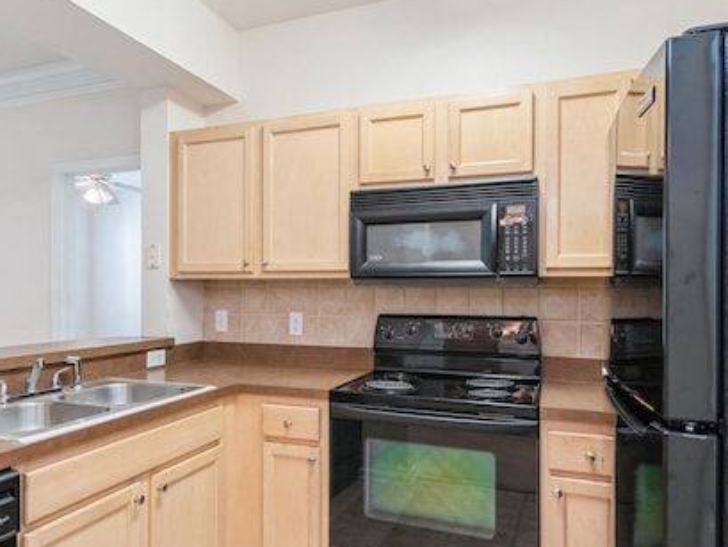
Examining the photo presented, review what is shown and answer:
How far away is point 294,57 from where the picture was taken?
2.76 m

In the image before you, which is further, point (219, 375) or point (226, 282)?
point (226, 282)

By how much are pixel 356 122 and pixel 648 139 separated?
4.24ft

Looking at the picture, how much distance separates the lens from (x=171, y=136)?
2687 mm

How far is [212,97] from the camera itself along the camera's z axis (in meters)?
2.82

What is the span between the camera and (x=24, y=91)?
11.1 feet

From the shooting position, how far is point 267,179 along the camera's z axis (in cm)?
250

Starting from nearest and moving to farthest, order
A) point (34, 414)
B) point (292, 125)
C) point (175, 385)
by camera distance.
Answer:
point (34, 414) → point (175, 385) → point (292, 125)

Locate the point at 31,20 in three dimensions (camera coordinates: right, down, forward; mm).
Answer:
(-1250, -944, 1959)

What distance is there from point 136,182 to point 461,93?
317 centimetres

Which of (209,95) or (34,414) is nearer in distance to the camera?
(34,414)

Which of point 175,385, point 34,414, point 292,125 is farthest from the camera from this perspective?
point 292,125

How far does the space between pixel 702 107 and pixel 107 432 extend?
5.64 feet

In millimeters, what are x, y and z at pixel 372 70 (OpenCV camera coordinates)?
(35, -979, 2624)

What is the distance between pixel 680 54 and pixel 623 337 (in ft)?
2.56

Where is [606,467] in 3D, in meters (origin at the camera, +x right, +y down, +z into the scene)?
(0.76, 0.61, 1.69)

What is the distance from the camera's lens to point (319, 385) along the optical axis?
6.96ft

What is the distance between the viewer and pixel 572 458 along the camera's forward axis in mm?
1732

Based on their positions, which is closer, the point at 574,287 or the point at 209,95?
the point at 574,287

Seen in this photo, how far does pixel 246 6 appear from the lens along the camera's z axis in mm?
2623

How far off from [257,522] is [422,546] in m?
0.69

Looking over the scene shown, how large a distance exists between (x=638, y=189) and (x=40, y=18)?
2.12m

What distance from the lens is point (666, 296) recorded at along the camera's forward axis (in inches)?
47.5
